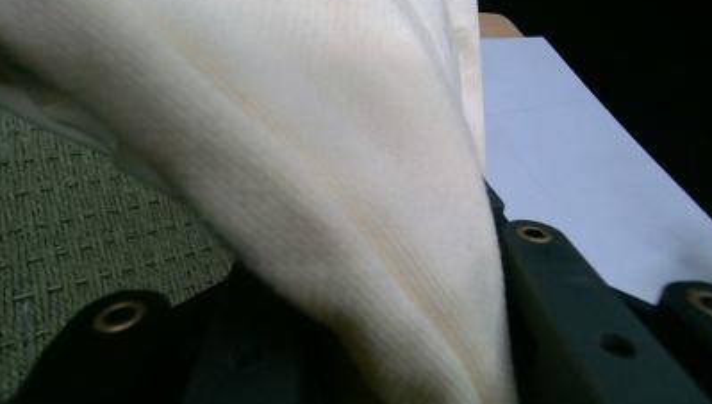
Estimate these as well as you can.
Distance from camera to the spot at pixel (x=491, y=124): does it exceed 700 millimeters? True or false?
false
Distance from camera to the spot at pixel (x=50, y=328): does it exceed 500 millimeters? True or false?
false
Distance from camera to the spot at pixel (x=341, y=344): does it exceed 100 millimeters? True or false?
false
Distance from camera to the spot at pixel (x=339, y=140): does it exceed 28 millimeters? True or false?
true
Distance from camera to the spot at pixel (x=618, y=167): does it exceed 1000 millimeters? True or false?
false
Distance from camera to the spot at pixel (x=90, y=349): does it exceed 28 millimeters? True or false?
true
